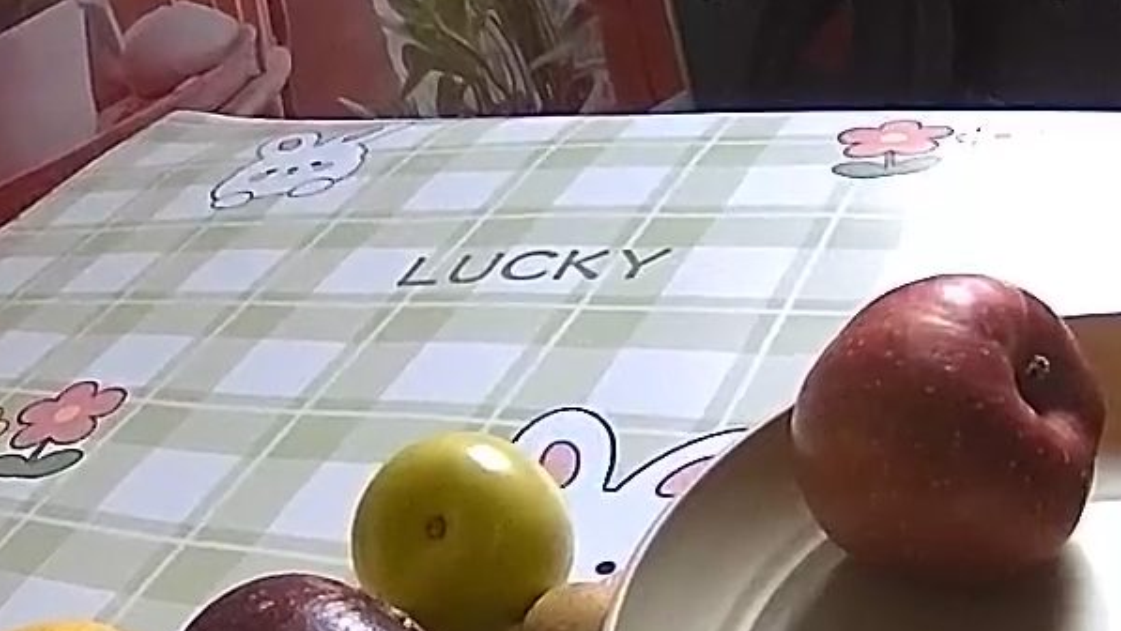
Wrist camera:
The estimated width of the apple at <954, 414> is 5.9 cm.
